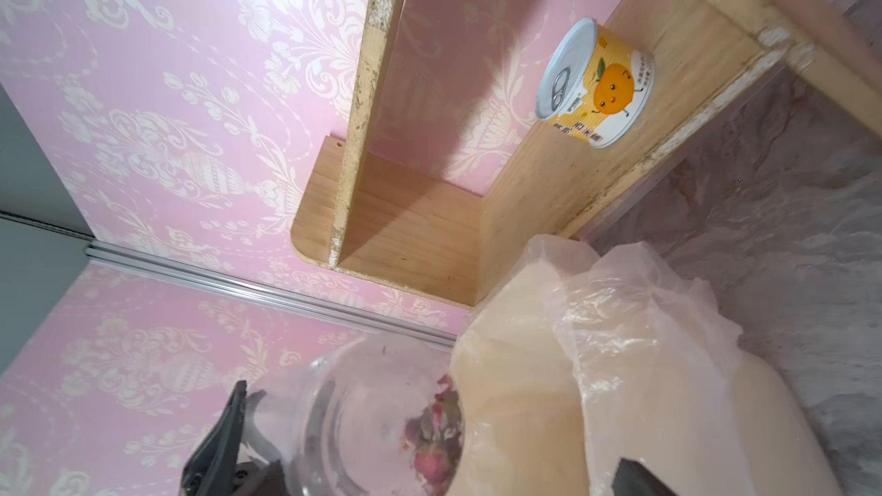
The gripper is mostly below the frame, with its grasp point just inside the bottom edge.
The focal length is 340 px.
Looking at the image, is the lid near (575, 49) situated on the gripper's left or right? right
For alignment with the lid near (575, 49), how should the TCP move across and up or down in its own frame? right 4.0 inches; up 5.0 inches
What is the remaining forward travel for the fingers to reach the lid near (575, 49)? 10.4 inches
